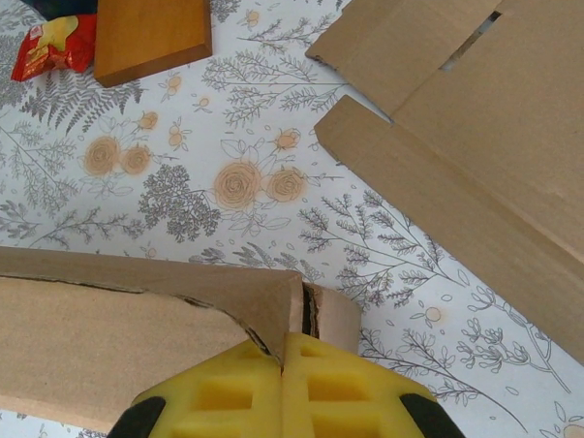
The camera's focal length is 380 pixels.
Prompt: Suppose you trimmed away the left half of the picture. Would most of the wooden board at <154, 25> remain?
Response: No

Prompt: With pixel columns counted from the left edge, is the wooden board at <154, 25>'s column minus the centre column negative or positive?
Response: Negative

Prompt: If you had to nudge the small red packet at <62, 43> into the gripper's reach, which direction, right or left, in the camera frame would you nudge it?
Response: Right

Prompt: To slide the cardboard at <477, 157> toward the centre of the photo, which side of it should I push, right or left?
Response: Right

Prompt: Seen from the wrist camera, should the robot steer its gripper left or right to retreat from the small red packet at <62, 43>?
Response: Right

